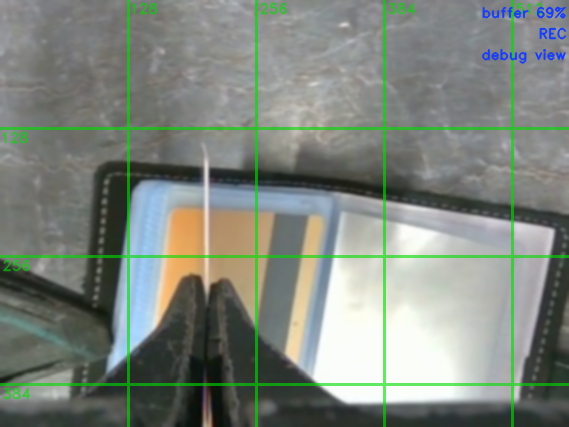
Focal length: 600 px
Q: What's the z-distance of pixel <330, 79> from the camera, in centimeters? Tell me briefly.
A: 20.9 cm.
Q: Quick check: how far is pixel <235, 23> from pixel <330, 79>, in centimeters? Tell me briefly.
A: I'd say 4.1 cm.
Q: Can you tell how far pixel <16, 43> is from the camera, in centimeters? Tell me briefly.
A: Estimated at 25.0 cm.
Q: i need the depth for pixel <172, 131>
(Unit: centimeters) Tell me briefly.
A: 23.0 cm, roughly.
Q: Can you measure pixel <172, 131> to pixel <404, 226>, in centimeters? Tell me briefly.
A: My estimate is 9.4 cm.
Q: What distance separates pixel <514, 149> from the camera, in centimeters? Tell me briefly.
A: Its depth is about 19.3 cm.
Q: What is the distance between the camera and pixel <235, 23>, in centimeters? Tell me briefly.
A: 21.8 cm from the camera.
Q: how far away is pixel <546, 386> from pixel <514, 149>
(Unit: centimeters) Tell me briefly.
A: Straight line: 7.4 cm.
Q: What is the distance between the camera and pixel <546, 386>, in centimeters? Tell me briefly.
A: That's 19.4 cm.
